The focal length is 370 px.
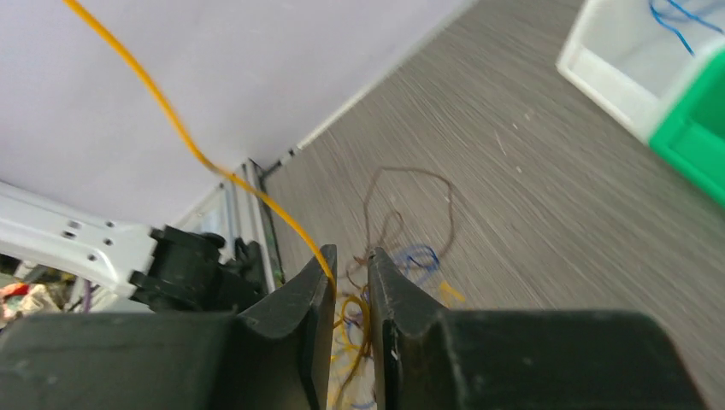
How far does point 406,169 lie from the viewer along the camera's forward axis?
436 mm

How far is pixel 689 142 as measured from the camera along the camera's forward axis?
0.239 metres

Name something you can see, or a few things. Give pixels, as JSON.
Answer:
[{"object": "taut orange strand", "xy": [171, 120]}]

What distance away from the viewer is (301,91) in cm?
63.9

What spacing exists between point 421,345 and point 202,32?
0.611m

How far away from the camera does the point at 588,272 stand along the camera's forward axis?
272mm

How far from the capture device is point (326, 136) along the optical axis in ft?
1.900

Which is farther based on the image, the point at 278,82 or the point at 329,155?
the point at 278,82

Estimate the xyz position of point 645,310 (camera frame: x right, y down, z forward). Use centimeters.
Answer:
(18.9, 6.6, 24.1)

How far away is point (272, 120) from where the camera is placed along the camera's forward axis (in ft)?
2.152

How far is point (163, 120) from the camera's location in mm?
595

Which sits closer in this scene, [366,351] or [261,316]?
[261,316]

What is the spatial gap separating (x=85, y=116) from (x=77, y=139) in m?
0.044

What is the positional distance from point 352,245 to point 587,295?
236mm

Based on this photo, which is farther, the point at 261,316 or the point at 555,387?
the point at 261,316

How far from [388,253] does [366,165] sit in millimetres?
142

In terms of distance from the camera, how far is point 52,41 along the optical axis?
485 mm

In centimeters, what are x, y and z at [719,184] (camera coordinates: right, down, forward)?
(22.0, -1.5, 22.3)
